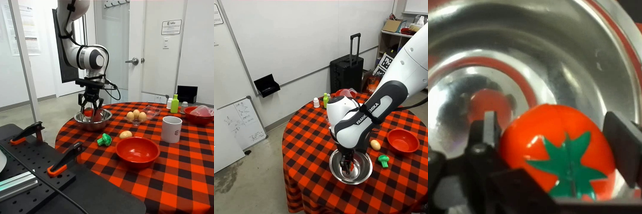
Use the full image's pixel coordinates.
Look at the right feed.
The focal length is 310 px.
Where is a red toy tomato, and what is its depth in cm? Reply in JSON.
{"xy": [556, 124], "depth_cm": 14.6}
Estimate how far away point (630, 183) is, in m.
0.140
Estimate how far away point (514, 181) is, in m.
0.097
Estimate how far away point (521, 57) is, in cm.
22.0
